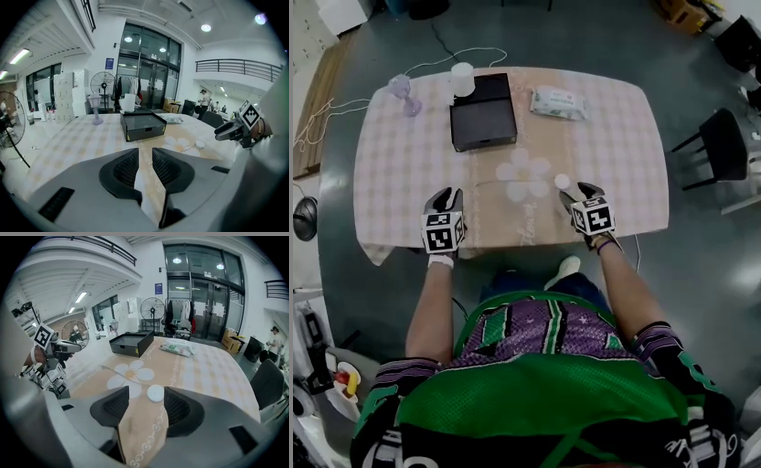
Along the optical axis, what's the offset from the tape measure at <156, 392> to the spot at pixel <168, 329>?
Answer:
241.4 cm more distance.
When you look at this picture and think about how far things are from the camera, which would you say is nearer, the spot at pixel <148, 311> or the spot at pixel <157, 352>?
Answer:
The spot at pixel <157, 352> sits closer.
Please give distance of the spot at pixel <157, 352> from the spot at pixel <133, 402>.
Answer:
Straight line: 27.4 cm.
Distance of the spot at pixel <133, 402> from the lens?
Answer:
Looks like 17.1 cm.
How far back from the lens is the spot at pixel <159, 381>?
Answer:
The depth is 22.6 cm.
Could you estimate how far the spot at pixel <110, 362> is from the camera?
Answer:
About 33.3 cm from the camera.
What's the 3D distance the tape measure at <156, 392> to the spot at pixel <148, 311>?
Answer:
It comes to 304.8 cm.
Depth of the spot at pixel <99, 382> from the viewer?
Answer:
The spot at pixel <99, 382> sits about 22.6 cm away.
